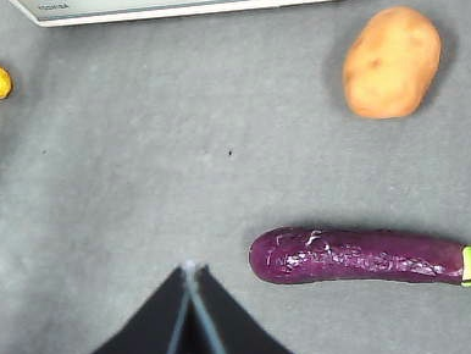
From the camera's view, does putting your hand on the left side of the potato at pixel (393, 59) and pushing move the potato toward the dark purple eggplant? No
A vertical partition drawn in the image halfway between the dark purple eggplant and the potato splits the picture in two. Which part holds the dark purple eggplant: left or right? Left
